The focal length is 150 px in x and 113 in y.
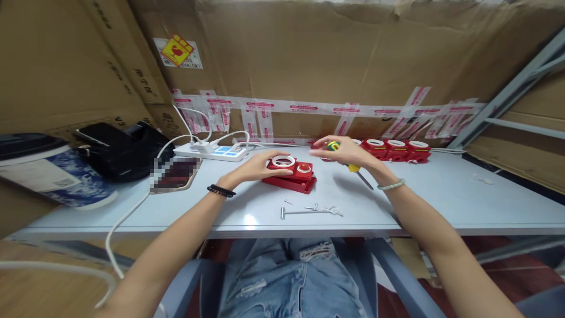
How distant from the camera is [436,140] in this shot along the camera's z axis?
21.22 inches

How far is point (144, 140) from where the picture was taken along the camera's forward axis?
441mm

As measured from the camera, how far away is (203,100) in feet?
1.592

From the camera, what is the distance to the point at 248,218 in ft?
0.949

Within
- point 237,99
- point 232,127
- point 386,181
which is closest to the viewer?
point 386,181

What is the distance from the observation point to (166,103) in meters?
0.481

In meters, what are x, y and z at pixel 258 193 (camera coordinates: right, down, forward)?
(-0.053, 0.106, 0.354)

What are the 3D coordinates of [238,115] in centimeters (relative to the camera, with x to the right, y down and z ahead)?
(-13.9, -18.6, 50.0)

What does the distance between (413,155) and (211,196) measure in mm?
592

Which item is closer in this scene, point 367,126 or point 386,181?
point 386,181

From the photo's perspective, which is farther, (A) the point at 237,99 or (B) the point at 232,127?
(B) the point at 232,127

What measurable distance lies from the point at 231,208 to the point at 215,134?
14.99 inches

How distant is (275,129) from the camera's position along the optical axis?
1.751 feet

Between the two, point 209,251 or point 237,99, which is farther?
point 209,251

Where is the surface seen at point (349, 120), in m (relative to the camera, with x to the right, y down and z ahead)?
(0.221, -0.165, 0.470)

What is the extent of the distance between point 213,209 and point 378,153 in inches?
19.76

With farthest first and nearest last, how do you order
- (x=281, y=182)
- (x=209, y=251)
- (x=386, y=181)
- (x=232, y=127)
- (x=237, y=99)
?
1. (x=209, y=251)
2. (x=232, y=127)
3. (x=237, y=99)
4. (x=281, y=182)
5. (x=386, y=181)

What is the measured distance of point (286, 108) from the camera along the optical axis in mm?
455

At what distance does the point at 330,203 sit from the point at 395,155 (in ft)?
1.127

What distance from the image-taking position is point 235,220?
0.287m

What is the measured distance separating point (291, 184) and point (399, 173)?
38.1cm

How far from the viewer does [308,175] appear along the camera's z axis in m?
0.339

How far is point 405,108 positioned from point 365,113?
0.121m
